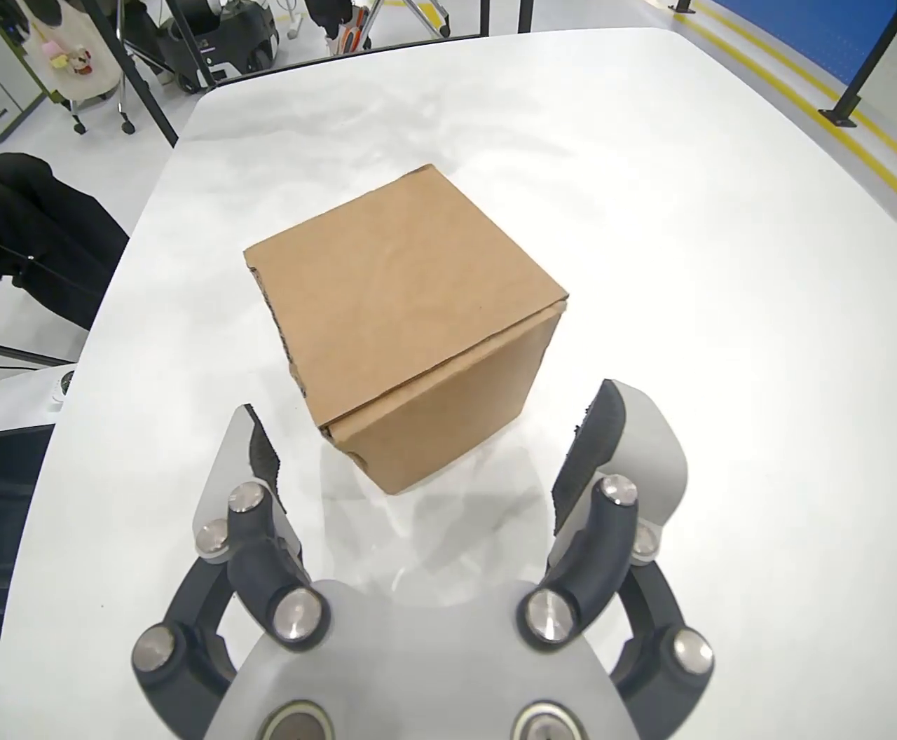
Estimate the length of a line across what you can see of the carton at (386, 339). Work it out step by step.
Real size ~ 8.1 cm
Endpoints: (296, 383), (540, 267)
Size in pixels = sqrt((540 - 296)**2 + (383 - 267)**2) = 270 px
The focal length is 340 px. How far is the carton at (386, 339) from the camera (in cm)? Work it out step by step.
Depth = focal length * real size / size in pixels = 340 * 8.1 / 270 = 10.2 cm
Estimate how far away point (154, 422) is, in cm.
19.2
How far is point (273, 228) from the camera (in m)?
0.26
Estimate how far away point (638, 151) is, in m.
0.27
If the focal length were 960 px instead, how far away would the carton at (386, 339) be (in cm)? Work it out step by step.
Depth = focal length * real size / size in pixels = 960 * 8.1 / 270 = 28.8 cm
